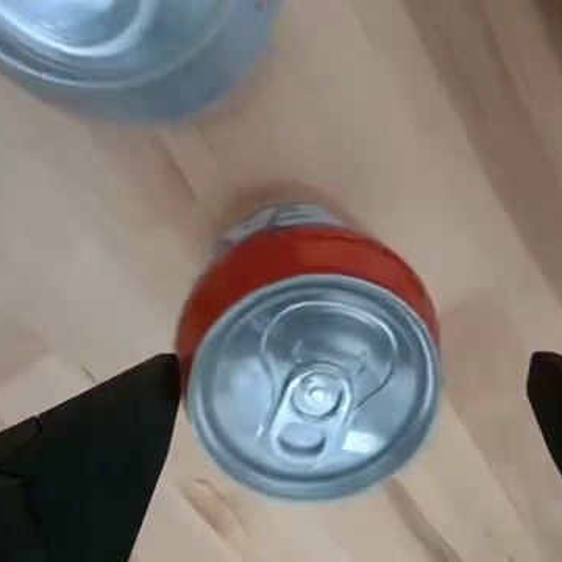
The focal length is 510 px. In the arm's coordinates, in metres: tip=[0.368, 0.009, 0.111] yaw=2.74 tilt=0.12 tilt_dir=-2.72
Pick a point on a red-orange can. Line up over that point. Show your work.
Red-orange can: at (308, 342)
Spot straight below the gripper: (363, 370)
Error right in the image ≈ -0.012 m
Error up in the image ≈ 0.007 m
Image right, in the arm's axes = (cos(yaw), sin(yaw)) = (cos(2.74), sin(2.74)) = (-0.920, 0.391)
Image up, in the arm's axes = (-sin(yaw), cos(yaw)) = (-0.391, -0.920)
Move = error right × image right + error up × image up = -0.012 × (-0.920, 0.391) + 0.007 × (-0.391, -0.920) = (0.008, -0.011) m
New position = tip + move = (0.368, 0.009) + (0.008, -0.011) = (0.376, -0.002) m
Length of the move = √(0.008² + (-0.011)²) = 0.014 m
Already lined up (within 0.02 m)? 0.014 < 0.02, so yes
